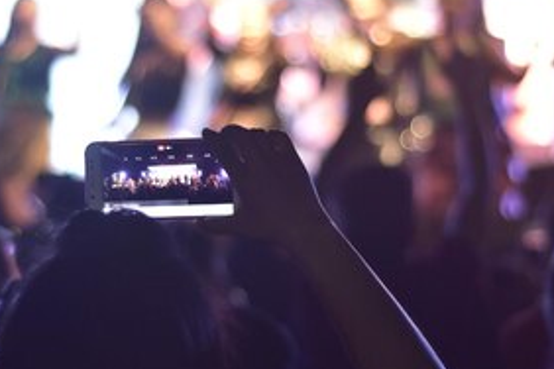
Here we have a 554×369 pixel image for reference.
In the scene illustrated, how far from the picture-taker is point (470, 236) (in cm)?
447

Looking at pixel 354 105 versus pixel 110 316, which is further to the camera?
pixel 354 105

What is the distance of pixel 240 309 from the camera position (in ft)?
10.1

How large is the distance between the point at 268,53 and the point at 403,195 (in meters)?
5.80

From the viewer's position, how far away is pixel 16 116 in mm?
9069

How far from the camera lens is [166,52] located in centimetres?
853

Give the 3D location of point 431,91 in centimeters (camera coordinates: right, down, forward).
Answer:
(90, -54, 892)

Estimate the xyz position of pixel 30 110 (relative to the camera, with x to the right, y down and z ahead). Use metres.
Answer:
(-1.48, -0.44, 9.11)

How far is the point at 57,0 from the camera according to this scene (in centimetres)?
1171

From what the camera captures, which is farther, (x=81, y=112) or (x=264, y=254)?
(x=81, y=112)

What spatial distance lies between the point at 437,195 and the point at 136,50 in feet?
6.50

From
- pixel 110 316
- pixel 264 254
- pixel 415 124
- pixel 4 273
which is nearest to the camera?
pixel 110 316

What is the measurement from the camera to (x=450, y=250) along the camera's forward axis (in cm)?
361

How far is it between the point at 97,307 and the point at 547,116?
33.2 feet

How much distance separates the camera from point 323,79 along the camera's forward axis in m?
9.21

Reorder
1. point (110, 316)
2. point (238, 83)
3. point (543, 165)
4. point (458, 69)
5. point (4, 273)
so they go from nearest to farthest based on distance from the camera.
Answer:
1. point (110, 316)
2. point (4, 273)
3. point (458, 69)
4. point (543, 165)
5. point (238, 83)

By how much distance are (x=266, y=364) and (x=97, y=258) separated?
128 centimetres

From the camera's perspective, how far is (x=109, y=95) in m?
11.6

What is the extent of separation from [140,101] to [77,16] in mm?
3702

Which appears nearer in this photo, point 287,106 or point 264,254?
point 264,254

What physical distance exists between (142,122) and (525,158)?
12.7ft

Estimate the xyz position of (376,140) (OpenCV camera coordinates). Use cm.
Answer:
(62, -28, 962)

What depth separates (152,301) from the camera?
1.63 meters
